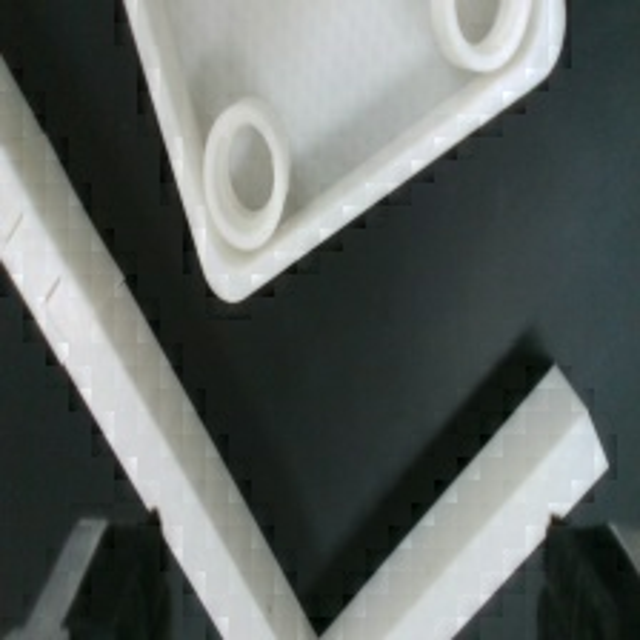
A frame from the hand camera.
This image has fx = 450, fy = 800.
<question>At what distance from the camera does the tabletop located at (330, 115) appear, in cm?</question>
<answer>About 20.2 cm</answer>
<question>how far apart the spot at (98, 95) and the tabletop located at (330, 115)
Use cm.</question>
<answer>About 10.3 cm</answer>
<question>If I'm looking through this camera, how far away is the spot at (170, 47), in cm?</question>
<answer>About 19.2 cm</answer>
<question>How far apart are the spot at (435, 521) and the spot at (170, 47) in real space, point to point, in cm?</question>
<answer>About 17.6 cm</answer>
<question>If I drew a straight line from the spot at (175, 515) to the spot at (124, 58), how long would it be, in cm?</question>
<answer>About 11.7 cm</answer>
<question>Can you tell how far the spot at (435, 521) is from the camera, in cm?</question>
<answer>About 22.8 cm</answer>
